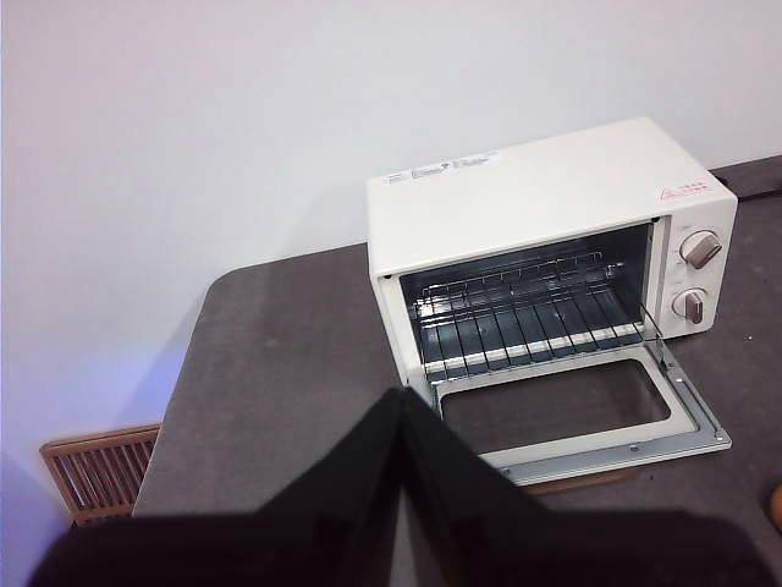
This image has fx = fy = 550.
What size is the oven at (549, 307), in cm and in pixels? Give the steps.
Physical size ≈ 35.5 cm
Edge pixels: (389, 337), (722, 276)
Apparent size = √((722 − 389)² + (337 − 276)²) = 339 px
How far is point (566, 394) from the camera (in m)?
0.642
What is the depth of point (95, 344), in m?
1.066
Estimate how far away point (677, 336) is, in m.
0.645
